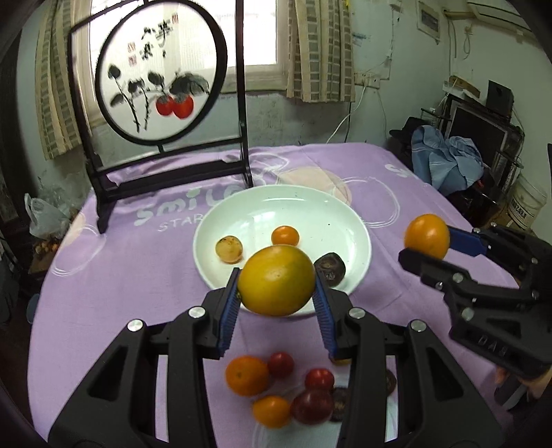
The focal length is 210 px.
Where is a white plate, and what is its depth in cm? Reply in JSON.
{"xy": [311, 210], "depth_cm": 37.2}
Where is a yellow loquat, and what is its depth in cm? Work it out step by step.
Position in the image: (228, 249)
Edge pixels: (214, 250), (243, 250)
Apparent size = 243 - 214 = 29 px
Actual size ≈ 3.8 cm
Depth = focal length × actual size / apparent size = 210 × 3.8 / 29 = 27.5 cm
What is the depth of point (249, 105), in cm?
90.4
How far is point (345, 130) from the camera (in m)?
1.070
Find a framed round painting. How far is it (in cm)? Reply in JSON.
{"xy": [160, 72], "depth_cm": 25.9}
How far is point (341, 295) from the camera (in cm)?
8.8
